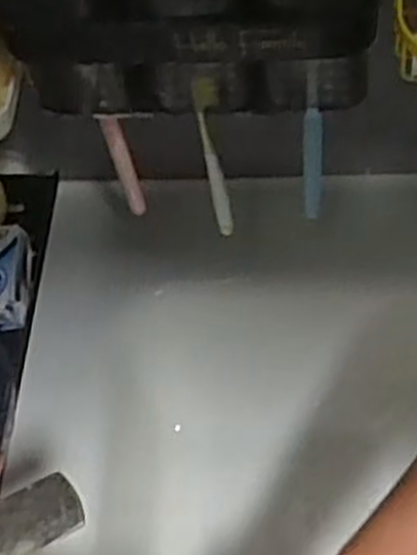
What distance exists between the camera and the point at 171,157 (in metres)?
0.71

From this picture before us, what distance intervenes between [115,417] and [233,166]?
0.25 m

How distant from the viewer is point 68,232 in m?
0.73

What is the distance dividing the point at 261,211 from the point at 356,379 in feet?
0.57

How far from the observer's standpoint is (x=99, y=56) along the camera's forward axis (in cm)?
47.8

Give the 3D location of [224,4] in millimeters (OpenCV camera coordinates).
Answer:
(10, -147, 446)

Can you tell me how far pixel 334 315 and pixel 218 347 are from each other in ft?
0.36

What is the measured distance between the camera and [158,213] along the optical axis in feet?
2.47

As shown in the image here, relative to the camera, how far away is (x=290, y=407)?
746mm

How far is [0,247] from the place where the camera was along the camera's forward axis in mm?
511

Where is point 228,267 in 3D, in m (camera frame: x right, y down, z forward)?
(0.019, -0.008, 0.726)

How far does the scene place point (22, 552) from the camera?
41.3 cm

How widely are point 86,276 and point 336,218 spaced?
227 millimetres

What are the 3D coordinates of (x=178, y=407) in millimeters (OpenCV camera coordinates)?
(-26, 118, 734)

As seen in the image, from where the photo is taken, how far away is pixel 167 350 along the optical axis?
28.57 inches

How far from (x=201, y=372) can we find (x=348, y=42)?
0.36m

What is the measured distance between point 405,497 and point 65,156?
1.462ft

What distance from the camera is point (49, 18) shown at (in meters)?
0.46
